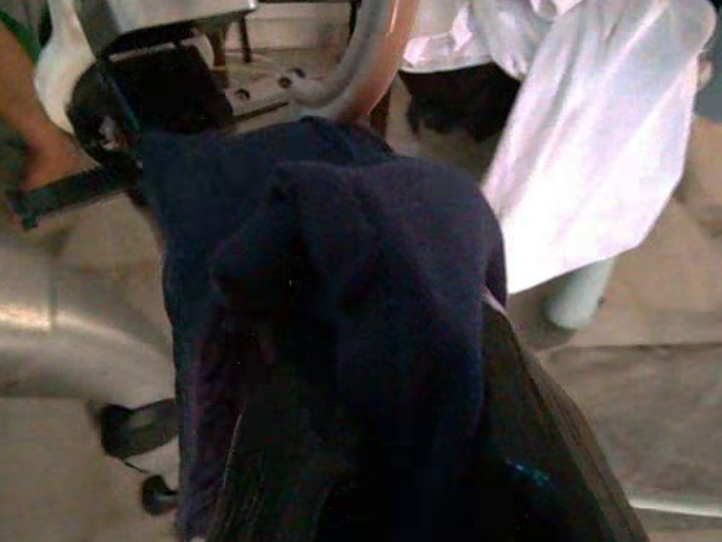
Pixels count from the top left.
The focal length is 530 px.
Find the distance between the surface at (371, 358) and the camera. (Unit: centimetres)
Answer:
6.1 cm, roughly.
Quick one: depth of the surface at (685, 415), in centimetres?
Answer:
Estimated at 90.3 cm.
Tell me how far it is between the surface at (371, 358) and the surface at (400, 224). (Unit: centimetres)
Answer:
I'd say 1.8 cm.
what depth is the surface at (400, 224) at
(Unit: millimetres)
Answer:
68 mm or so.
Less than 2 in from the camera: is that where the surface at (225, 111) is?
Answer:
no
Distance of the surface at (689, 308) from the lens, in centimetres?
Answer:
Approximately 102.4 cm.
